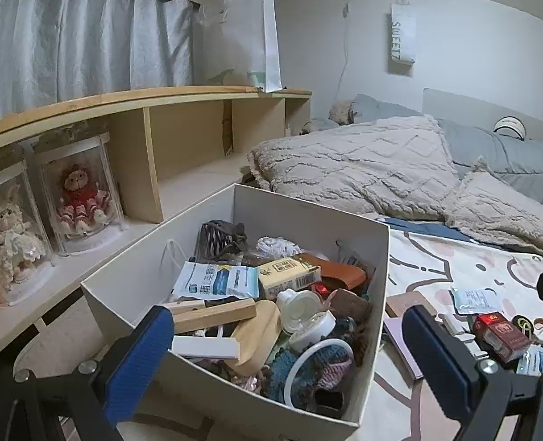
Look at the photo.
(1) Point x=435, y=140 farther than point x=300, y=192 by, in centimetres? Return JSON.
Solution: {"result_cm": 16.4}
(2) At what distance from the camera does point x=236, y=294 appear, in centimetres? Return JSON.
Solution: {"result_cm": 29.3}
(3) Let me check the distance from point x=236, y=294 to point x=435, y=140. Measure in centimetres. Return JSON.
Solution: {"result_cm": 83.1}
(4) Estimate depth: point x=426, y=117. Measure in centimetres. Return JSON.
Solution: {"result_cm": 81.9}
